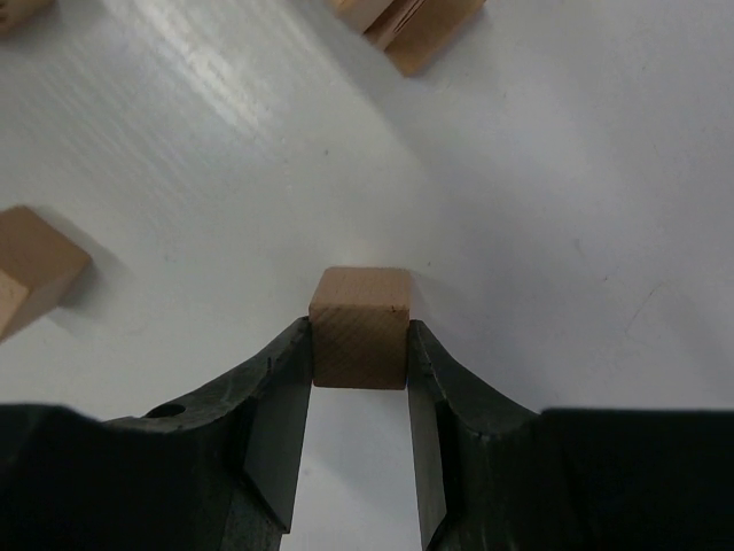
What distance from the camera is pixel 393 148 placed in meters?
0.144

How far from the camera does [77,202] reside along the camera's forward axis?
0.515 feet

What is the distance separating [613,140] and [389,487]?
16.5 centimetres

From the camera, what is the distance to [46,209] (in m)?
0.159

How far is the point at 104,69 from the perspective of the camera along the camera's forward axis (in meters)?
0.139

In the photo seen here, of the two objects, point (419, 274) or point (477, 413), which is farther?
point (419, 274)

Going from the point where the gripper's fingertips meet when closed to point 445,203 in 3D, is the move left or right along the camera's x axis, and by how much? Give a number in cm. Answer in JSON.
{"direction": "right", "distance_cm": 2.8}

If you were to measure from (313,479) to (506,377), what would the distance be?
9.8 centimetres

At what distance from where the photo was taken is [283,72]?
137 millimetres

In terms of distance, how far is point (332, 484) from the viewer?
202 mm

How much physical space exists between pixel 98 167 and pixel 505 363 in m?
0.162

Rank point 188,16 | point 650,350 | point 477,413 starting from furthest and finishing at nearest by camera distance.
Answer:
point 650,350
point 188,16
point 477,413

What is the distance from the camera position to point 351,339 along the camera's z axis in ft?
0.454

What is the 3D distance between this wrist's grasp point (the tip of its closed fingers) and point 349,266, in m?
0.024

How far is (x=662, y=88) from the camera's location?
0.132 metres

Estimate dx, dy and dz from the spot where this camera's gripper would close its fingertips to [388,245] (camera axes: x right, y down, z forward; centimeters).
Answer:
(0.9, -2.8, 0.7)

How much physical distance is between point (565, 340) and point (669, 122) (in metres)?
0.080

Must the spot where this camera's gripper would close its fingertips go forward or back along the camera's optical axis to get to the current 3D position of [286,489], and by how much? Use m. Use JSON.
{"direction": "back", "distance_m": 0.043}

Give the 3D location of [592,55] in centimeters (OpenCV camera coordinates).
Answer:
(6.3, -6.3, 13.0)

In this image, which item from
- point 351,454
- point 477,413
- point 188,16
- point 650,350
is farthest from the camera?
point 351,454

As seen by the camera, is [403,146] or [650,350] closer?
[403,146]

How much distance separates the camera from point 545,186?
0.146 meters

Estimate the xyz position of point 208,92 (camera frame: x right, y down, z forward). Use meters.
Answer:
(-0.053, -0.057, 0.140)

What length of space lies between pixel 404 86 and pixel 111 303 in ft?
0.442

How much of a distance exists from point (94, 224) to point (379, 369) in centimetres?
11.4

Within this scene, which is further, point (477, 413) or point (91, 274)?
point (91, 274)

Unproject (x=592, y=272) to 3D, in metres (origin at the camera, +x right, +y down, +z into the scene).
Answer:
(0.075, 0.000, 0.156)
